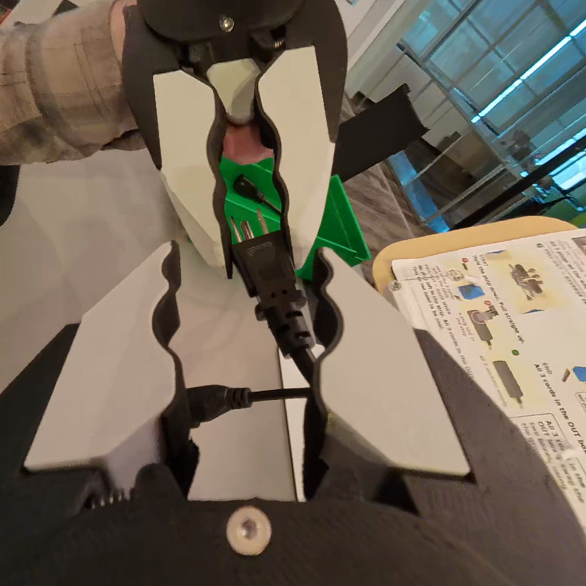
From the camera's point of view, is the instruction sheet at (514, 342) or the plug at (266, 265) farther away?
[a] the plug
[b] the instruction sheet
b
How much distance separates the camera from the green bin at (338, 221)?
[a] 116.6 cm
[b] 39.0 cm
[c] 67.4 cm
c
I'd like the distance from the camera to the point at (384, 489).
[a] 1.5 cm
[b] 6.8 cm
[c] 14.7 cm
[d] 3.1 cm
b
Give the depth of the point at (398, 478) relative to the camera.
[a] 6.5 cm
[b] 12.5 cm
a
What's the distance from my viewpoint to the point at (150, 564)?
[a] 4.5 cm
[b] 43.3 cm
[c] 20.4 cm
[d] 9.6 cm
a
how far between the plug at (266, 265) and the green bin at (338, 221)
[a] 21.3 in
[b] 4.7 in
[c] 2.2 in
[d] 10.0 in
a
